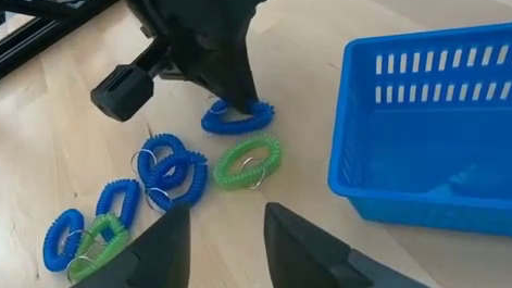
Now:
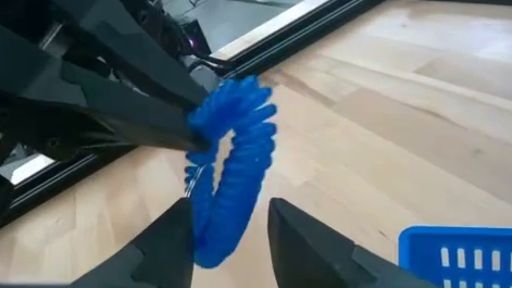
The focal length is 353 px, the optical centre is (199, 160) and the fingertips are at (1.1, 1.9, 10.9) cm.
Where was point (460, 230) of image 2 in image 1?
[393, 38]
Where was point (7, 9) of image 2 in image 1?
out of view
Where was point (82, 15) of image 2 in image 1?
out of view
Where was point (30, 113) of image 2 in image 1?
out of view
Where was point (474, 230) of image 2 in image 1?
[405, 36]
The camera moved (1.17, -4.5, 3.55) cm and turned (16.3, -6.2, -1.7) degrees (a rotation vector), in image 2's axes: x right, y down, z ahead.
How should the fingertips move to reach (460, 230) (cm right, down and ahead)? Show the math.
In image 1: (393, 38)
Lens distortion: small
With the camera's turn undone = (393, 38) rotated by (-16.3, 6.2, 1.7) degrees = (436, 145)
Parallax in y = 145 - 230 = -85 px
Pixels from centre = 145 - 160 = -15 px
Depth = (focal length · move down - pixels from centre · move ahead) / parallax = (353 · (-4.5) - (-15) · 3.55) / (-85) = (-1588.5 - (-53.25)) / (-85) = -1535.25 / (-85) = 18.1 cm
Right of the camera ≈ 13.6 cm
Down from the camera ≈ 3.7 cm
From the fingertips = (right, down, depth) - fingertips = (13.6, 3.7, 18.1) - (1.1, 1.9, 10.9) = (12.5, 1.8, 7.2) cm
Would closing now pinch that exact spot? no
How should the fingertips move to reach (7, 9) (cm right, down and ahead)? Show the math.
In image 1: out of view, so can't triangulate
Depth by eye ≈ 11.7 cm
Right of the camera = (x - centre x) · depth / focal length = (7 - 199) · 11.7 / 353 = -6.4 cm
Down from the camera = (y - centre y) · depth / focal length = (9 - 160) · 11.7 / 353 = -5.0 cm
From the fingertips = (right, down, depth) - fingertips = (-6.4, -5.0, 11.7) - (1.1, 1.9, 10.9) = (-7.5, -6.9, 0.8) cm
Would closing now pinch that exact spot? no
